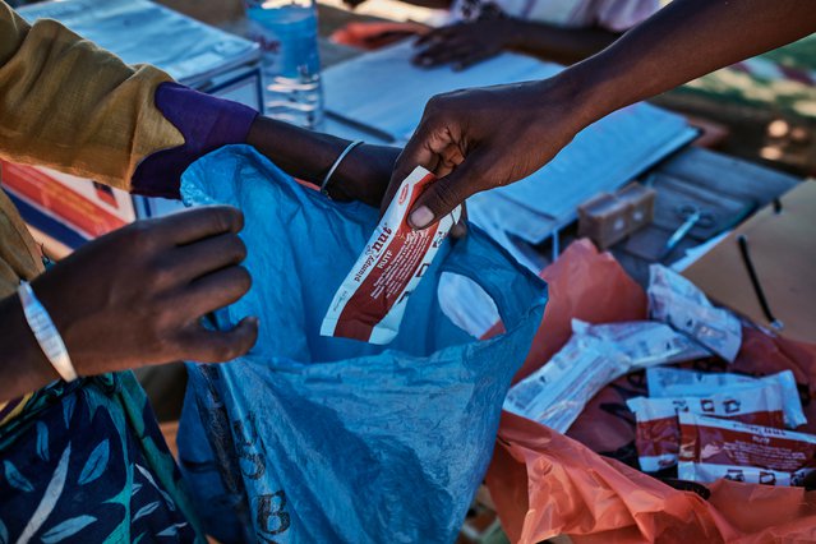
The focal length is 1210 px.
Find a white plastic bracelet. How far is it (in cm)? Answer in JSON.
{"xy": [46, 332], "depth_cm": 70.9}
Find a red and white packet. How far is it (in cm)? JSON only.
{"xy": [387, 270], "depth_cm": 90.3}
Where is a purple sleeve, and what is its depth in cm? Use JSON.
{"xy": [197, 134], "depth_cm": 95.1}
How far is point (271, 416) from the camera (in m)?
0.848
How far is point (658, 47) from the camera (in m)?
0.897
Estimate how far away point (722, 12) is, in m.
0.880
